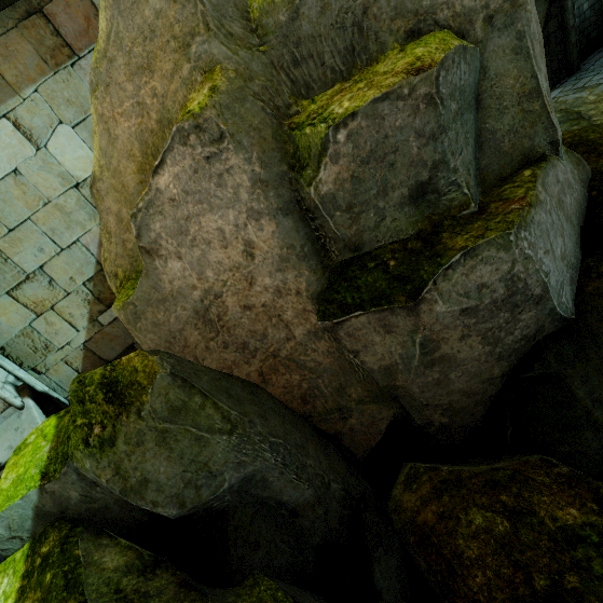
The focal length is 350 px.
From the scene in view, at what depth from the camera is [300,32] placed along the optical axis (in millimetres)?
3502

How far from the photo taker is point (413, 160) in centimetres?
314

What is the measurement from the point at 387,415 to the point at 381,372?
37.5 inches

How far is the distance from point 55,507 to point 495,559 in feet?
11.4

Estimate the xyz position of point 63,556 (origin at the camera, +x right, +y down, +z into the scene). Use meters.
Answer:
(-1.69, 1.81, 2.34)

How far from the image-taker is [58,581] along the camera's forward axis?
2208mm

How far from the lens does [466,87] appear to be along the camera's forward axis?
3.19 meters

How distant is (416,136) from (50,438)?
4257 millimetres

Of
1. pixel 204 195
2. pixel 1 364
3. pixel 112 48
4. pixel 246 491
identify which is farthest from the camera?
pixel 1 364

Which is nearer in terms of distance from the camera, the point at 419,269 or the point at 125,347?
the point at 419,269

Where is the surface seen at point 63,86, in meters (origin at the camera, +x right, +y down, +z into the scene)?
(-3.48, -3.12, 5.06)

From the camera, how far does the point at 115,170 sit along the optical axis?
3984mm

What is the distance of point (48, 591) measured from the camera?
2201mm

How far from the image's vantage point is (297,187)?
343 centimetres

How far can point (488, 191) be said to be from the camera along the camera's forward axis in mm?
3719

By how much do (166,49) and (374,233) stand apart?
2704 mm

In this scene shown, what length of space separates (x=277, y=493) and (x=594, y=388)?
322 cm

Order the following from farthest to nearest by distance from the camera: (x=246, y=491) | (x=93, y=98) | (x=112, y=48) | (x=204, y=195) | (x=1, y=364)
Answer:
(x=1, y=364) → (x=93, y=98) → (x=112, y=48) → (x=204, y=195) → (x=246, y=491)

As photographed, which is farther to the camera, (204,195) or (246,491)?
(204,195)

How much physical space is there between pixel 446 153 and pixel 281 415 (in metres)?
2.94

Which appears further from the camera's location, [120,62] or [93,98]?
[93,98]

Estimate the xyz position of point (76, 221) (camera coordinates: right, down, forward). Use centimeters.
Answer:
(-368, -129, 558)

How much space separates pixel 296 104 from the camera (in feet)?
12.0
